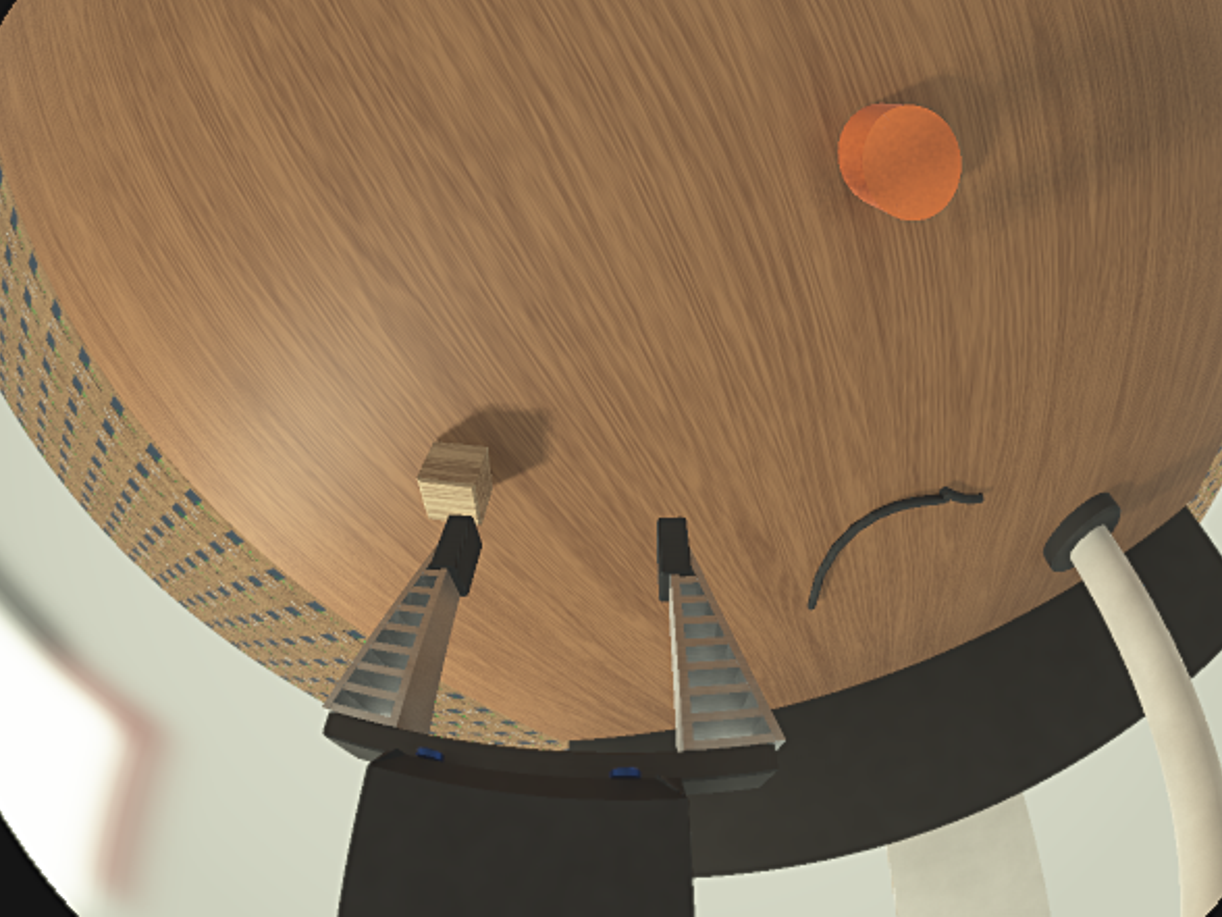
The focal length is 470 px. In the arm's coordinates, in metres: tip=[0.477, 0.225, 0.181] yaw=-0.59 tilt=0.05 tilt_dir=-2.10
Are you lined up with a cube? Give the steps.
Cube: pixel (456, 481)
Going straight down, the gripper lands at: (588, 366)
Offset right in the picture ≈ -0.061 m
Offset up in the picture ≈ -0.041 m
Picture right, in the arm's axes = (cos(yaw), sin(yaw)) = (cos(-0.59), sin(-0.59)) = (0.831, -0.556)
Picture up, in the arm's axes = (-sin(yaw), cos(yaw)) = (0.556, 0.831)
Move = offset right · picture right + offset up · picture up = -0.061 · (0.831, -0.556) + (-0.041) · (0.556, 0.831) = (-0.073, 0.000) m
Target = tip + move = (0.477, 0.225) + (-0.073, 0.000) = (0.404, 0.225) m
Length of the move = √((-0.073)² + 0.000²) = 0.073 m
Lined up (within 0.02 m)? 0.073 ≥ 0.02, so no
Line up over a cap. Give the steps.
Cap: pixel (900, 159)
Going straight down, the gripper lands at: (588, 366)
Offset right in the picture ≈ 0.107 m
Offset up in the picture ≈ 0.093 m
Picture right, in the arm's axes = (cos(yaw), sin(yaw)) = (cos(-0.59), sin(-0.59)) = (0.831, -0.556)
Picture up, in the arm's axes = (-sin(yaw), cos(yaw)) = (0.556, 0.831)
Move = offset right · picture right + offset up · picture up = 0.107 · (0.831, -0.556) + 0.093 · (0.556, 0.831) = (0.141, 0.018) m
Target = tip + move = (0.477, 0.225) + (0.141, 0.018) = (0.618, 0.243) m
Length of the move = √(0.141² + 0.018²) = 0.142 m
Already lined up (within 0.02 m)? 0.142 ≥ 0.02, so no
